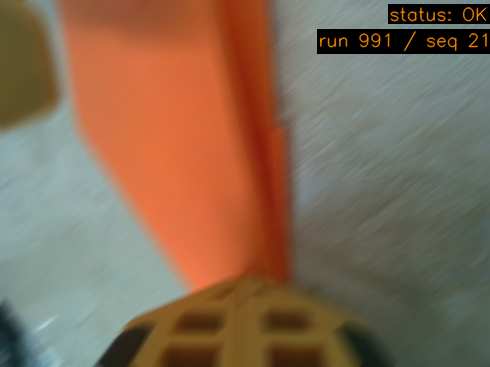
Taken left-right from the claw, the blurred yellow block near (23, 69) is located 3.0 cm left.
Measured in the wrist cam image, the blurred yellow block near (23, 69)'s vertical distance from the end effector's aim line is 6.8 cm up.
